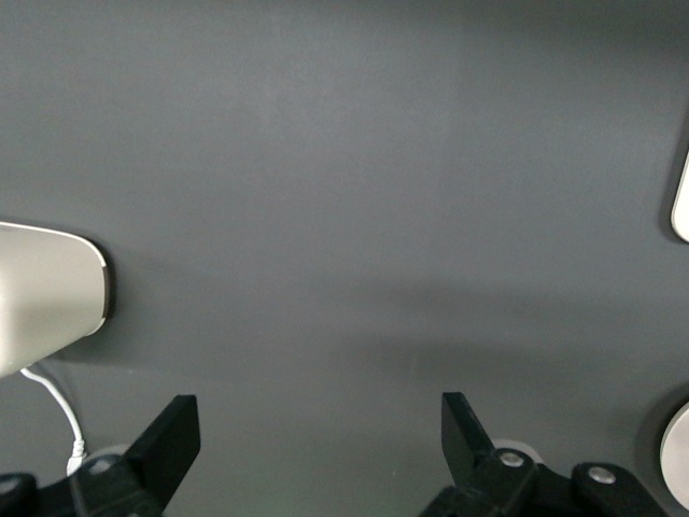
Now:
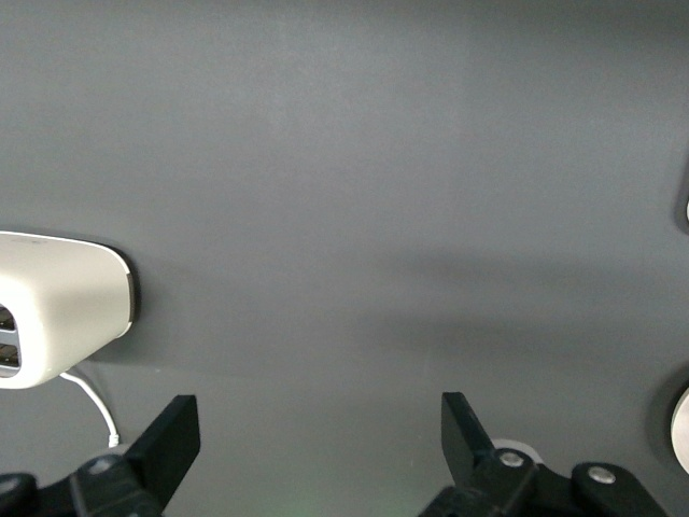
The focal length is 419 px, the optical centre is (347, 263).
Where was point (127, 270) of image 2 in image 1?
[103, 263]
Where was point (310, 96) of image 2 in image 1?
[301, 90]
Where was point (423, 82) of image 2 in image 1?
[415, 80]
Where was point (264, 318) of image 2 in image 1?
[245, 317]
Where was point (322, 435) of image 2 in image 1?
[301, 443]
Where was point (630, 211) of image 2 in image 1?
[616, 216]
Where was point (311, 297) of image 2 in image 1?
[295, 296]
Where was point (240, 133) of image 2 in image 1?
[228, 124]
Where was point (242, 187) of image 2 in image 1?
[228, 181]
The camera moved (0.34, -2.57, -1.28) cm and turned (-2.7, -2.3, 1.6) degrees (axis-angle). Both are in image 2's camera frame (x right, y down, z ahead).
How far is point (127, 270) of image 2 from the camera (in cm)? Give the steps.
In image 1: (103, 263)
Lens distortion: small
Corrected for the turn = (103, 263) rotated by (2.7, 2.3, -1.6) degrees = (125, 250)
Parallax in y = 250 - 270 = -20 px
Pixels from centre = 250 - 263 = -13 px
Depth = (focal length · move down - pixels from centre · move ahead) / parallax = (419 · (-2.57) - (-13) · (-1.28)) / (-20) = (-1076.83 - 16.64) / (-20) = -1093.47 / (-20) = 54.7 cm
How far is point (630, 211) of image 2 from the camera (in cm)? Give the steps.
In image 1: (616, 216)
Lens distortion: small
Corrected for the turn = (616, 216) rotated by (2.7, 2.3, -1.6) degrees = (641, 186)
Parallax in y = 186 - 211 = -25 px
Pixels from centre = 186 - 263 = -77 px
Depth = (focal length · move down - pixels from centre · move ahead) / parallax = (419 · (-2.57) - (-77) · (-1.28)) / (-25) = (-1076.83 - 98.56) / (-25) = -1175.39 / (-25) = 47.0 cm
